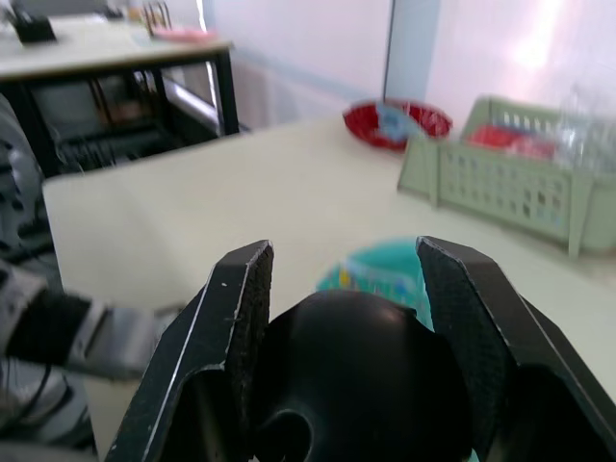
What's the extra depth of the point at 420,175 beyond the point at 130,332? (Unit: cm) About 28.9 centimetres.
Measure the straight-line distance from the point at 349,310 to the point at 407,423. (Unit: cm) Close to 2.4 centimetres.
From the camera, how far is the point at 447,213? (Unit: cm) The depth is 58.5 centimetres.
From the camera's point of view, is the point at 407,423 more than 3 centimetres away? Yes or no? Yes
How far back from the lens is the point at 28,305? (Unit: cm) Roughly 28.9 centimetres from the viewpoint.
Where along the depth axis is the point at 351,141, counting from the camera? (Unit: cm) The depth is 81.7 centimetres.
Looking at this photo, what's the depth of the point at 349,310? (Unit: cm) Roughly 7.9 centimetres.
